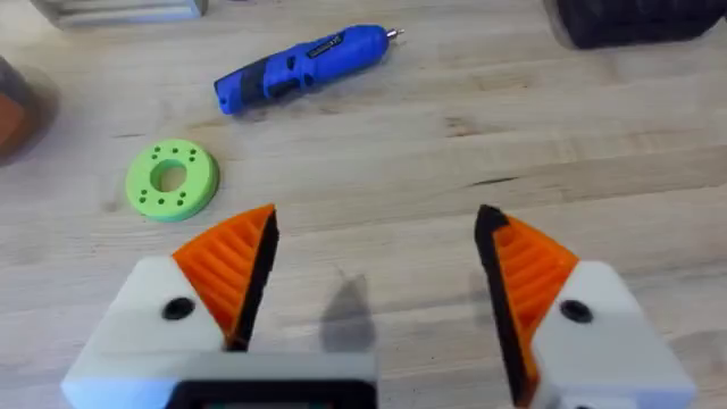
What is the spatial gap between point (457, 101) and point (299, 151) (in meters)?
0.191

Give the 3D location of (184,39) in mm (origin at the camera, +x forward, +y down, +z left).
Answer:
(514, -197, 228)

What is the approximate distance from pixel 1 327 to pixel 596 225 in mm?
589

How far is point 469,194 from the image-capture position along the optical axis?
0.441 m

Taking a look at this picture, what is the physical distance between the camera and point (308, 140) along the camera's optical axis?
0.464 meters

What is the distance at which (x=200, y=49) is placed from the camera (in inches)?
20.02

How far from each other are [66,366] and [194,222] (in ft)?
0.551

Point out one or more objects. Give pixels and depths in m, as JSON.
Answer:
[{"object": "screwdriver", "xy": [301, 68], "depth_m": 0.453}]

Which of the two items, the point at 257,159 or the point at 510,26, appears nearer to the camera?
the point at 257,159

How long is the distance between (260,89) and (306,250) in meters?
0.183

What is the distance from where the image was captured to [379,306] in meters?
0.399

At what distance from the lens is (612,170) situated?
0.452 metres

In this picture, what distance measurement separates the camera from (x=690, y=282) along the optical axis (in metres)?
0.408

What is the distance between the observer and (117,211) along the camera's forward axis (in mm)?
432

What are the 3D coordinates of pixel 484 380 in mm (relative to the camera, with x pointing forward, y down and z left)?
(376, 165, -105)

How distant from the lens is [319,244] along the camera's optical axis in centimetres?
42.1

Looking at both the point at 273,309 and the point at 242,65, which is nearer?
the point at 273,309

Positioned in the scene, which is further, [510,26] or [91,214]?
[510,26]
